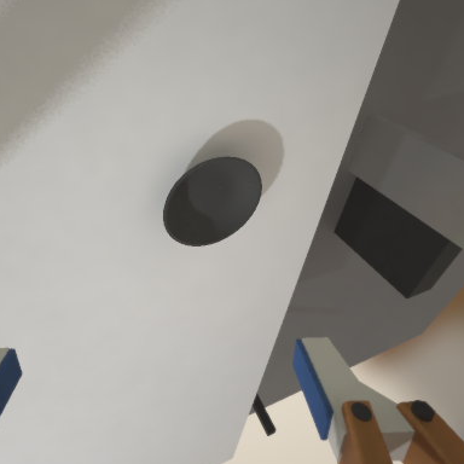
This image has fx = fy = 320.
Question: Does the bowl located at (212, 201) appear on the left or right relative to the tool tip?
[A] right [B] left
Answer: A

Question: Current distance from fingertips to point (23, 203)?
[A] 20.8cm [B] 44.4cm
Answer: A

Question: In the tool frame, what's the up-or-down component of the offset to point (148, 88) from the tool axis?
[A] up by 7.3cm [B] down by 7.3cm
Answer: A

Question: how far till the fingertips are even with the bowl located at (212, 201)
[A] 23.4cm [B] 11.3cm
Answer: A

